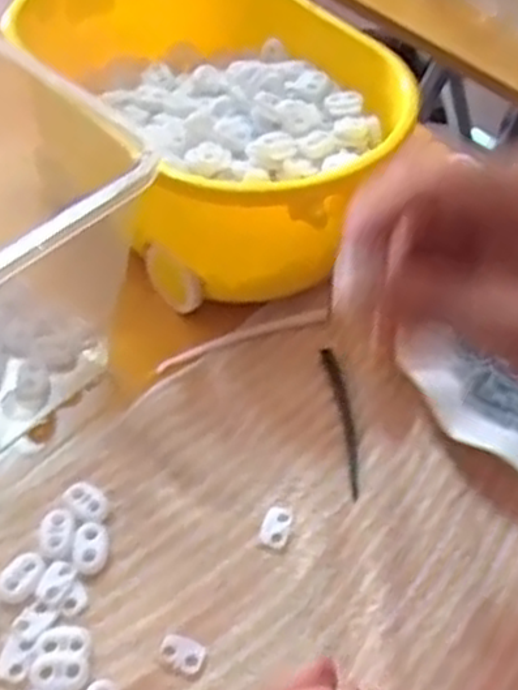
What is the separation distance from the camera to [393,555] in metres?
0.399

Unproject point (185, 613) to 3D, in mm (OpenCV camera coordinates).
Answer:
(-30, 112, 390)

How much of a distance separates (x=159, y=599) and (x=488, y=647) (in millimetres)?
139

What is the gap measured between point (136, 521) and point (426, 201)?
20.5 cm

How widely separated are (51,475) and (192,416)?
0.229ft

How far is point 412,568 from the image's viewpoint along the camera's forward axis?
1.299 ft

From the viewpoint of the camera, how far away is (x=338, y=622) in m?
0.385

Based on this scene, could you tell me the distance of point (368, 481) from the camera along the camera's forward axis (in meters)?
0.418

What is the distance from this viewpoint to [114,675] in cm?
37.0

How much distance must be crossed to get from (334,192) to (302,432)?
11.6 centimetres

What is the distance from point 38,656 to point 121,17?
379 millimetres

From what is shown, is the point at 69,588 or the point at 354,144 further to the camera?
the point at 354,144

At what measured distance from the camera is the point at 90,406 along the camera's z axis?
0.470 m

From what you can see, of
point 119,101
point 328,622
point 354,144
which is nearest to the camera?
point 328,622

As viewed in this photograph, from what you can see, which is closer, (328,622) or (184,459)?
(328,622)

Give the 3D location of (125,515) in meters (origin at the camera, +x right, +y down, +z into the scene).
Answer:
(-0.059, 0.076, 0.414)

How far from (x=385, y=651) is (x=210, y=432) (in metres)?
0.127

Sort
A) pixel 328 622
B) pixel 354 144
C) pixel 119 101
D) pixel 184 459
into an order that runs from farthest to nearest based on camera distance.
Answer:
1. pixel 119 101
2. pixel 354 144
3. pixel 184 459
4. pixel 328 622

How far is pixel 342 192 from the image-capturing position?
0.416m

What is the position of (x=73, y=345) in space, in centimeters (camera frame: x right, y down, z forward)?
(-9.3, -0.1, 46.1)

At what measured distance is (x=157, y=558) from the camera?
404mm

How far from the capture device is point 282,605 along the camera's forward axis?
0.391m

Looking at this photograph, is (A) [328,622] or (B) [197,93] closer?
(A) [328,622]
